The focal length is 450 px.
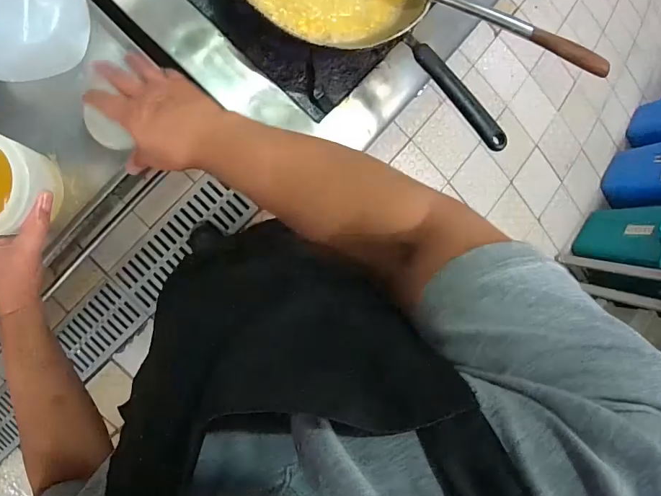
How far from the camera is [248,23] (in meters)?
0.551

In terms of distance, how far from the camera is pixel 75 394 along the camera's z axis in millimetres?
380

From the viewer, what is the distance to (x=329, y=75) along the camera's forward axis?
58.4 cm

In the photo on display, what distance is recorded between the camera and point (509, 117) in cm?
152.3

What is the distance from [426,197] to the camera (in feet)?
1.049

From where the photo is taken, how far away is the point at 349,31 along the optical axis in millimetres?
536

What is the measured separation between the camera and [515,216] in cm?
157.0

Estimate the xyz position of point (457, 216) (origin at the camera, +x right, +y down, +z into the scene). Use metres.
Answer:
(0.092, -0.020, 0.313)

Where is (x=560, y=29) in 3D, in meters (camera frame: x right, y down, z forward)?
(1.061, -0.885, 1.594)

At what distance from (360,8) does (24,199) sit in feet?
1.567

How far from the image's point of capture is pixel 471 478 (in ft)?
0.537

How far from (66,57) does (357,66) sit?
39.4cm

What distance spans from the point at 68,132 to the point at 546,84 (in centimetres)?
175.0

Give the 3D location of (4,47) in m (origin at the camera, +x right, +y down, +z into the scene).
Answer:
(-0.325, -0.197, 0.324)

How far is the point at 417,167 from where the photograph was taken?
148.4cm
